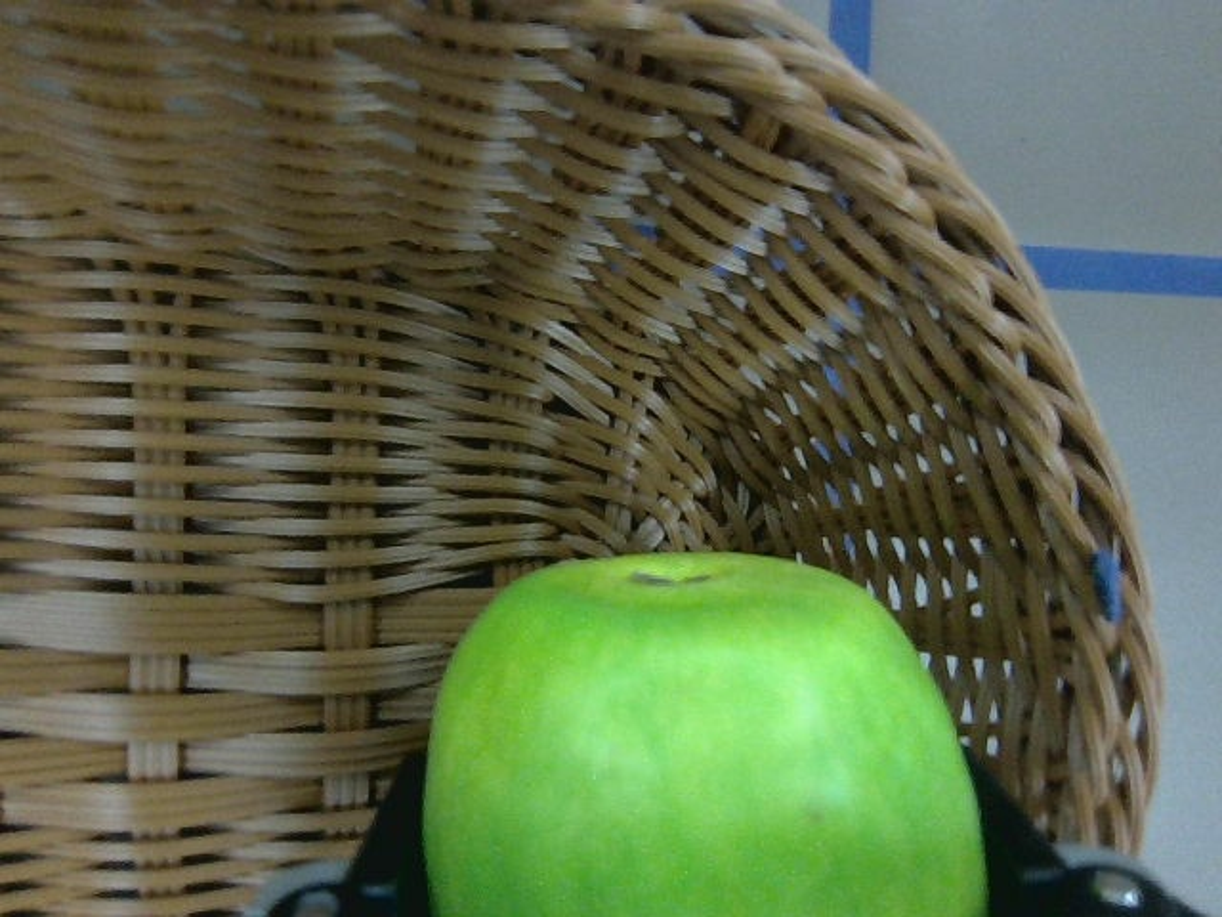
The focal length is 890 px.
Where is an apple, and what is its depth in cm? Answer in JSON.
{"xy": [676, 734], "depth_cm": 11.5}
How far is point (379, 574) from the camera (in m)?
0.17
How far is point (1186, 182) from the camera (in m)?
0.22
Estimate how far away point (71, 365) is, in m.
0.16
